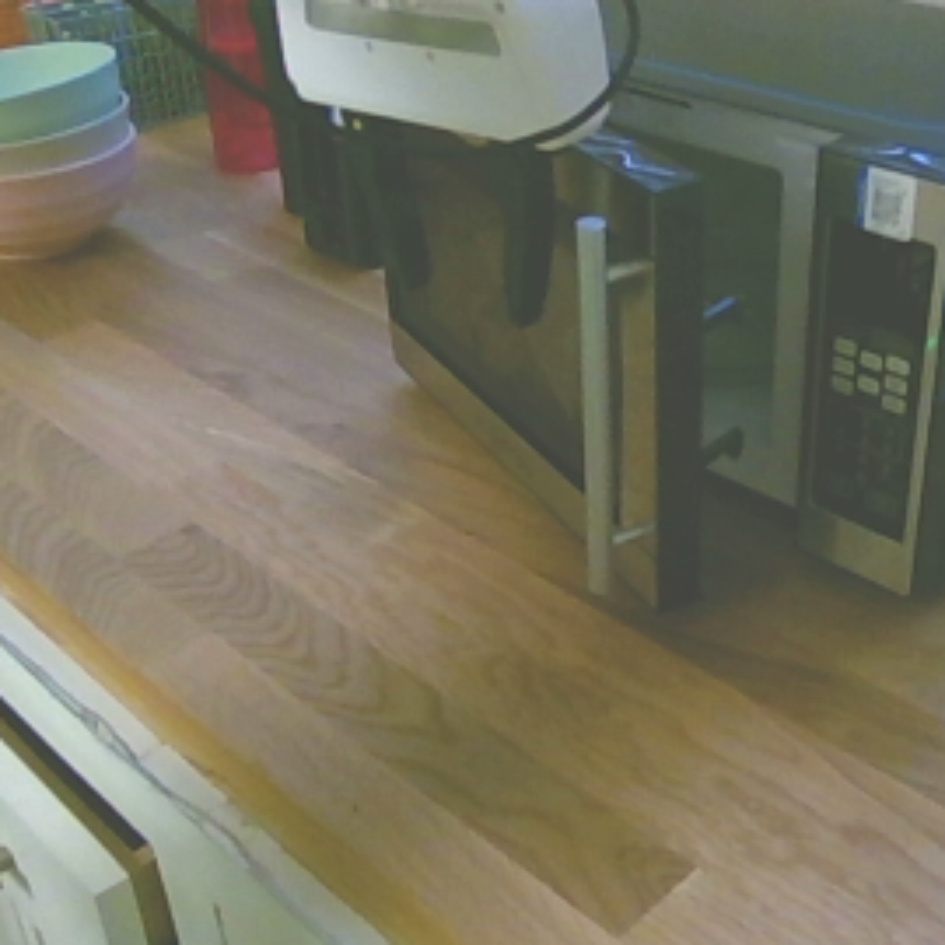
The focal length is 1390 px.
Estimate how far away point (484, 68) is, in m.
0.607
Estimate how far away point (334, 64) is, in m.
0.681
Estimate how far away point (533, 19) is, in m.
0.569
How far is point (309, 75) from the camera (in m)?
0.699
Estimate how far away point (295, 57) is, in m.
0.701
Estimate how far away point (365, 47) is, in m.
0.658
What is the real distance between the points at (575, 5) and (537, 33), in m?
0.025
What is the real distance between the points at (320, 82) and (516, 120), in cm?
14.4
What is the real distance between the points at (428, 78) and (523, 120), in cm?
6.2
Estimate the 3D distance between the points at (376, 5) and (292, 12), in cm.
6.7
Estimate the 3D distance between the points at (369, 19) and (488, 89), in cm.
8.5
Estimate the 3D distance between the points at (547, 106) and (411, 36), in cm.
9.0
